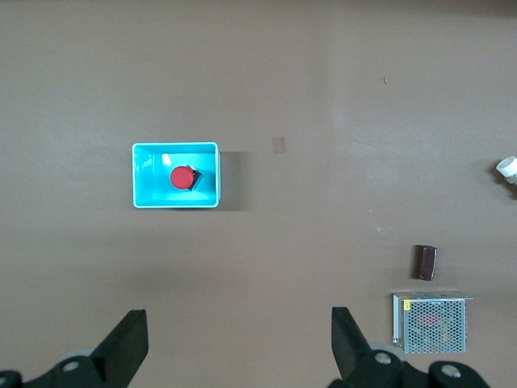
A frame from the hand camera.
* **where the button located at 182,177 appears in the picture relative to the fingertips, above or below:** Above.
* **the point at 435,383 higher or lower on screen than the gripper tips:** Lower.
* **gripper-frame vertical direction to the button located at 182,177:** Up.
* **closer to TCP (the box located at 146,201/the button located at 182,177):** The button.
